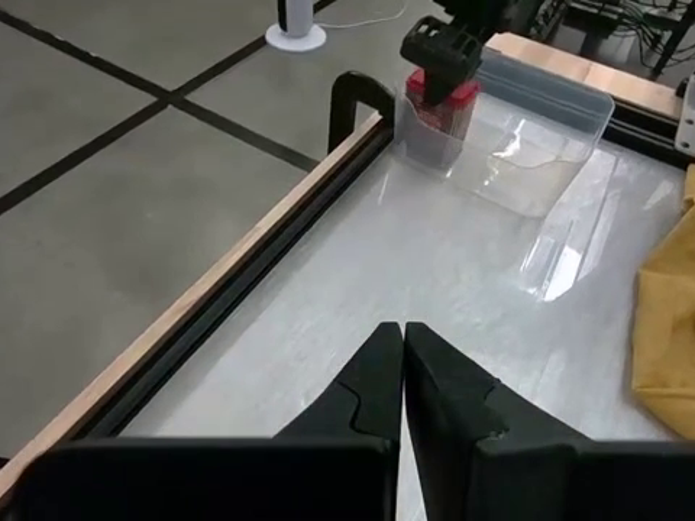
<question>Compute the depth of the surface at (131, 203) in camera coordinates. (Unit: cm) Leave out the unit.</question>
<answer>159.2</answer>
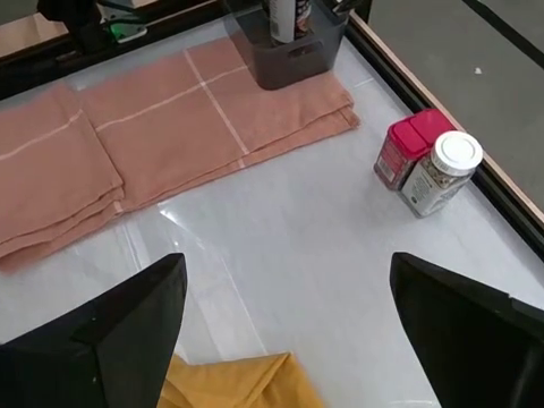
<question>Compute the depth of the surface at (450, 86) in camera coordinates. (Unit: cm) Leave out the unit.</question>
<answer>170.9</answer>
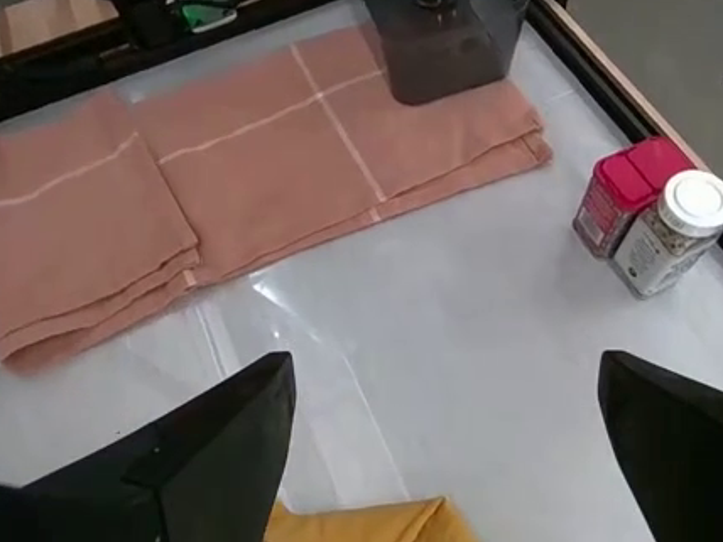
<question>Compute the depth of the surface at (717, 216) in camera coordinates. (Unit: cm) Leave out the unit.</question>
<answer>33.6</answer>
